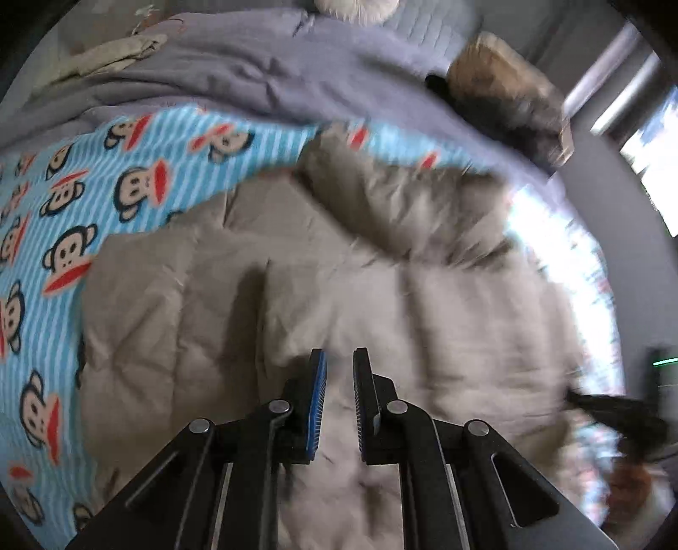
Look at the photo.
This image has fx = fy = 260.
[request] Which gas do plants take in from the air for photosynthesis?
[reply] Carbon dioxide
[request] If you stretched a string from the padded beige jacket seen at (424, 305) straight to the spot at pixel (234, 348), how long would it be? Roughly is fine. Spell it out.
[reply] Thirteen centimetres
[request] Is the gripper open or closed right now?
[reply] The gripper is open, with a gap between its two fingers.
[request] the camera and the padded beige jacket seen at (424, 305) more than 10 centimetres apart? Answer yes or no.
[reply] Yes
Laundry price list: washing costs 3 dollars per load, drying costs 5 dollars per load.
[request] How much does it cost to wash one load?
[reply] Washing one load costs 3 dollars.
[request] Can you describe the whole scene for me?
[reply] A beige padded garment is laid out on a blue striped cloth printed with cartoon monkey faces, with a greyish-purple sheet behind it. Two black gripper fingers reach in from the bottom, and another dark device is partly visible at the right edge. A brown and black item sits on the sheet near the top right.
